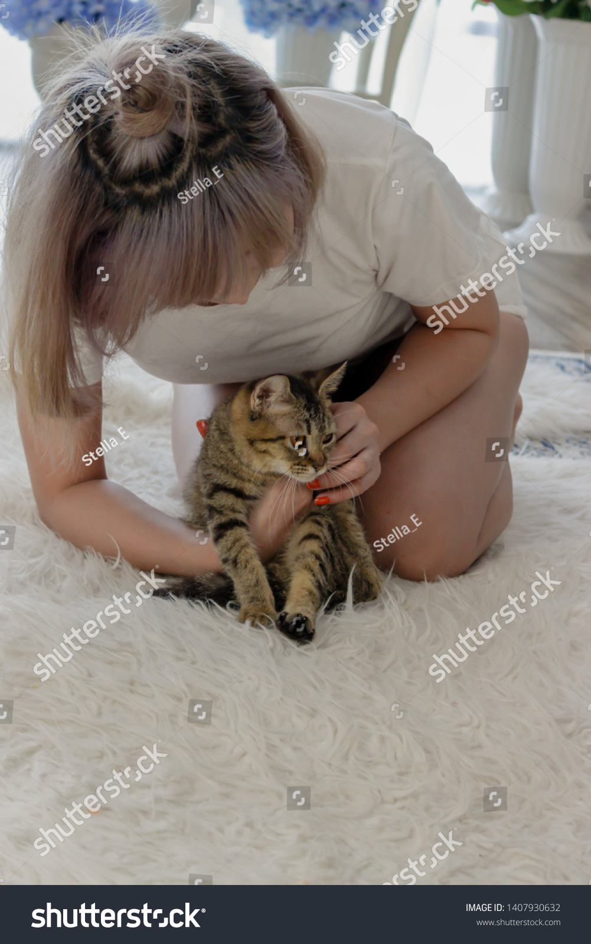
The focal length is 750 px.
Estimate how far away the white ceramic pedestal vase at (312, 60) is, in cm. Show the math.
Edge pixels: (276, 35), (340, 35)
Real size ≈ 20.8 cm
Apparent size = 340 - 276 = 64 px
Depth = focal length × real size / apparent size = 750 × 20.8 / 64 = 243.8 cm
